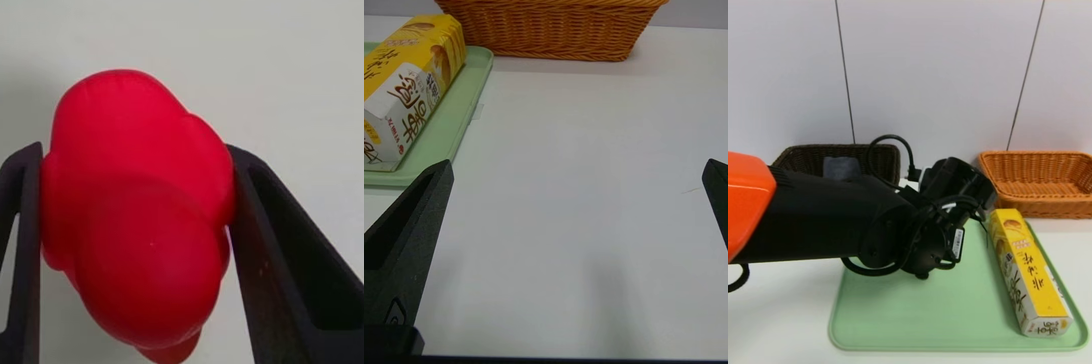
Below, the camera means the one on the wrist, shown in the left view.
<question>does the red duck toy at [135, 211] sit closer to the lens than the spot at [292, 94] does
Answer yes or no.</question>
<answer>yes</answer>
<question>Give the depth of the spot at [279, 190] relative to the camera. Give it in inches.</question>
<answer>4.9 inches</answer>
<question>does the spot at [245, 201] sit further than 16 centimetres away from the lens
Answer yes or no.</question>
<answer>no</answer>
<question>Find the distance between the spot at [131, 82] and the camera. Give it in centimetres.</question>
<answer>13.1 centimetres</answer>
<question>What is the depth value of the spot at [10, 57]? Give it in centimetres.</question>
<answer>17.9 centimetres</answer>
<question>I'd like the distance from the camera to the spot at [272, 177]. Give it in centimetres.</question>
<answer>12.9 centimetres</answer>
